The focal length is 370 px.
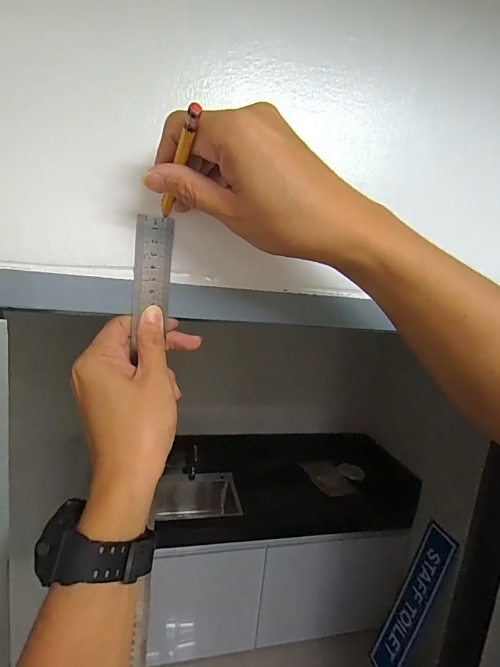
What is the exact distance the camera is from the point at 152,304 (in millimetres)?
297

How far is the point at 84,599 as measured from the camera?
0.220 meters

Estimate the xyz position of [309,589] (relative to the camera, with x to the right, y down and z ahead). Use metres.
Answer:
(0.350, 1.495, 2.152)

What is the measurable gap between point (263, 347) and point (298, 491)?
3.348ft

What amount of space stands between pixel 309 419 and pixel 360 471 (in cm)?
45.2

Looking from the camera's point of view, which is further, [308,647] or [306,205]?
[308,647]

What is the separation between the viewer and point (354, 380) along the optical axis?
2295mm

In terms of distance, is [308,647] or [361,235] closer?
[361,235]

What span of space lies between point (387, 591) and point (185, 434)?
153.0 cm

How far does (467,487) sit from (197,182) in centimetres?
225.0

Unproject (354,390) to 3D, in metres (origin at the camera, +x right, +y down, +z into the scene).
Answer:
(0.659, 0.358, 2.317)

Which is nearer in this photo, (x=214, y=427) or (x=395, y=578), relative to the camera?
(x=395, y=578)

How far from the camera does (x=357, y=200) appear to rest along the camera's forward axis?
0.735 feet

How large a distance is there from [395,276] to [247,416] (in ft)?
8.315

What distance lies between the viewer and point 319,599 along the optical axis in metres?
2.137

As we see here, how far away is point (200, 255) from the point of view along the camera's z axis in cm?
30.7

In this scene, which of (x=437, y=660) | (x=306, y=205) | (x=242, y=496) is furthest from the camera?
(x=242, y=496)

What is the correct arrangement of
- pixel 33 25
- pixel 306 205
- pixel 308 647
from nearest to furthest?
pixel 306 205
pixel 33 25
pixel 308 647

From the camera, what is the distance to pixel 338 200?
0.213 m

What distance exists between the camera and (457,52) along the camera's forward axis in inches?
24.41

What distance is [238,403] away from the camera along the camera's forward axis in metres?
2.677

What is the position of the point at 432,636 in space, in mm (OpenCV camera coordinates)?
(952, 1580, 1919)

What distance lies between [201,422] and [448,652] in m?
1.886
